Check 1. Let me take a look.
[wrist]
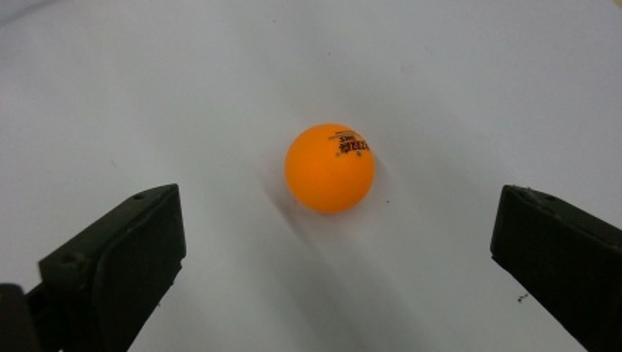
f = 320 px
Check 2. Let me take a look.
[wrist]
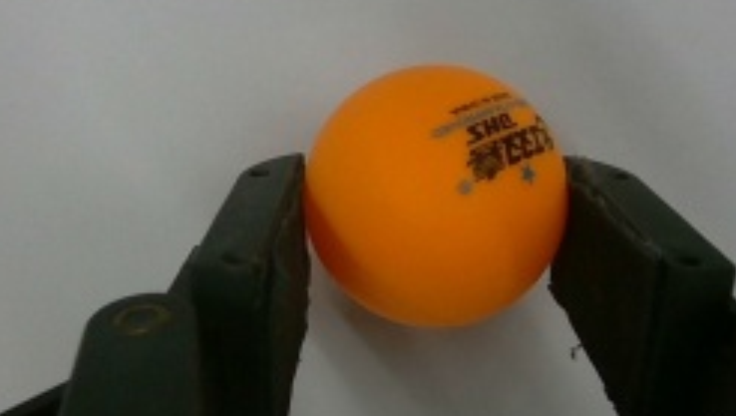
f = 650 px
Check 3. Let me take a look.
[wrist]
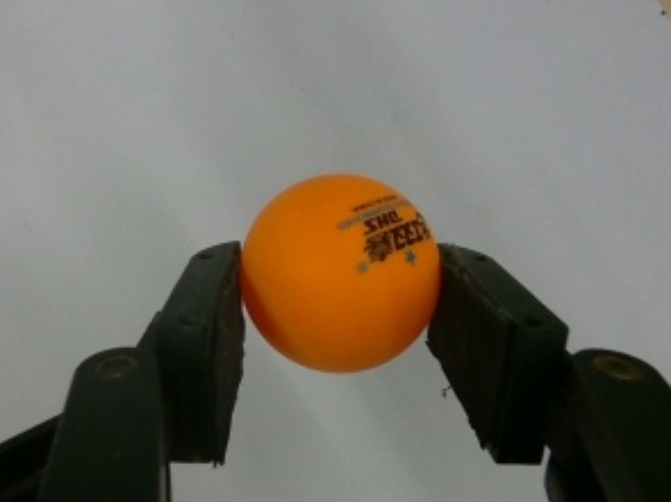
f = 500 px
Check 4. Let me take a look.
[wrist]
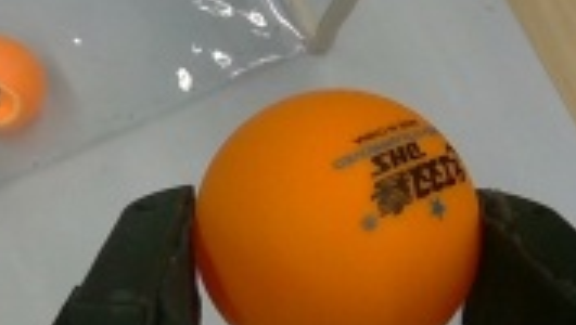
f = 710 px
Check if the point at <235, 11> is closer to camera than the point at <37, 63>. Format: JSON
{"result": false}
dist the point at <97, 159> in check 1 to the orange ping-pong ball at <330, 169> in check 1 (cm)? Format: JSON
{"result_cm": 11.7}
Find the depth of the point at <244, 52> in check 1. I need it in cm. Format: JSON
{"result_cm": 17.4}
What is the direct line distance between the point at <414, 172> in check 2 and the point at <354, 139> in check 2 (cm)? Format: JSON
{"result_cm": 1.0}
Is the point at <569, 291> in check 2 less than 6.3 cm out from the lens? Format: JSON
{"result": false}
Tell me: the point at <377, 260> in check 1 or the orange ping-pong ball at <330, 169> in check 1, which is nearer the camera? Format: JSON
{"result": "orange ping-pong ball at <330, 169> in check 1"}
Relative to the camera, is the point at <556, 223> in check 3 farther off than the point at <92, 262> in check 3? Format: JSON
{"result": true}
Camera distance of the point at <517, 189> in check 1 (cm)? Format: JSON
{"result_cm": 8.2}
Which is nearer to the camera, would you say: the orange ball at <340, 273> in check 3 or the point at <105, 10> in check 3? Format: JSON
{"result": "orange ball at <340, 273> in check 3"}
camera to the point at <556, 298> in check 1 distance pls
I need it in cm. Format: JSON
{"result_cm": 7.2}
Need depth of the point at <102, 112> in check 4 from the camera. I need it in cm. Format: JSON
{"result_cm": 32.3}
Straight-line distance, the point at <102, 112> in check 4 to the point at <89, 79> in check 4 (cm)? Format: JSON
{"result_cm": 1.6}
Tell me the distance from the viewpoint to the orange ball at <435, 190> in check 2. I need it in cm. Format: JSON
{"result_cm": 7.0}
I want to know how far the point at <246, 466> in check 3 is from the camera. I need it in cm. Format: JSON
{"result_cm": 19.8}
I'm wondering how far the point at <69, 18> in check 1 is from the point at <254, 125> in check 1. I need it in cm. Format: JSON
{"result_cm": 11.8}
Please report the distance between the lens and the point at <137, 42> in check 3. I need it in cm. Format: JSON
{"result_cm": 19.6}
